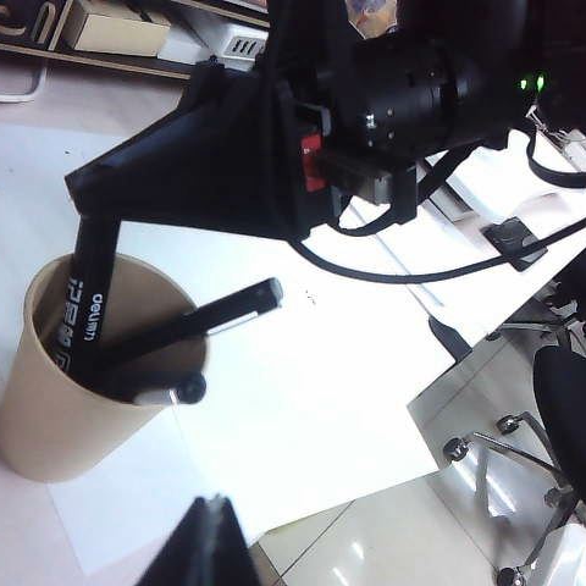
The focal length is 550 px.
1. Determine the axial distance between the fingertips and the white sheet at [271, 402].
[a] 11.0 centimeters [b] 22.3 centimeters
[b] 22.3 centimeters
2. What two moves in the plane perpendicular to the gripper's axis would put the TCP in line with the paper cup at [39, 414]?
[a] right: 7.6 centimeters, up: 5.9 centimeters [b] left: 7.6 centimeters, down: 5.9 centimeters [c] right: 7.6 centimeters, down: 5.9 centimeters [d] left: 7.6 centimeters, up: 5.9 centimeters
[b] left: 7.6 centimeters, down: 5.9 centimeters
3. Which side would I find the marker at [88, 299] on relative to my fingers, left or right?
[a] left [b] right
[a] left
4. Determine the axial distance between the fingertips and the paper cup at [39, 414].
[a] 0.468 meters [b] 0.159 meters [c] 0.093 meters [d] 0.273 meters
[c] 0.093 meters
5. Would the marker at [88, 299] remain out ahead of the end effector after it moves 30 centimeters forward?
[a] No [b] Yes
[a] No
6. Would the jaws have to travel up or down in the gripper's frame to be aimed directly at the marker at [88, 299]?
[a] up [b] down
[b] down
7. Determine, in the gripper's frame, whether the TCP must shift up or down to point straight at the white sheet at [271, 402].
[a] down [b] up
[a] down
